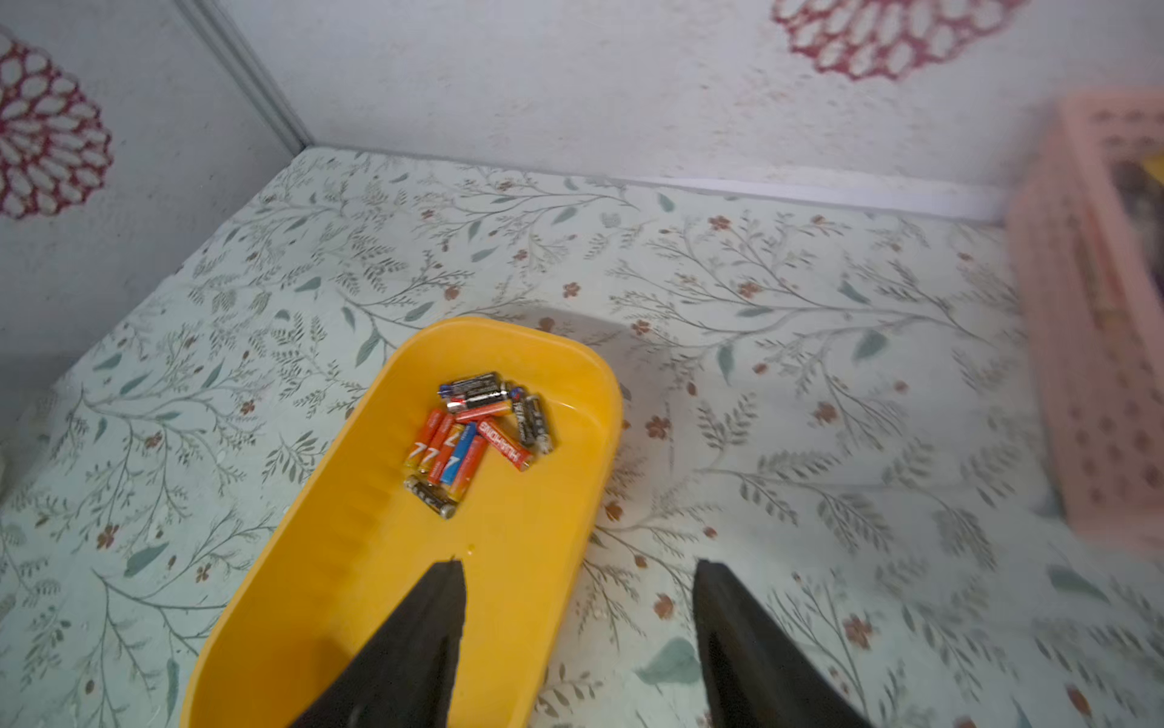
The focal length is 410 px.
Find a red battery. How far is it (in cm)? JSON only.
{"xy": [515, 453], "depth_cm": 28.1}
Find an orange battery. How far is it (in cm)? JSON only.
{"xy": [446, 418], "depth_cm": 30.2}
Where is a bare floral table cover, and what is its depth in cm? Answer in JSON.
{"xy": [810, 340], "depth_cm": 29.8}
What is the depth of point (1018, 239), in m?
0.295
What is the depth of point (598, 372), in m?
0.248
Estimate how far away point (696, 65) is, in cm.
35.5
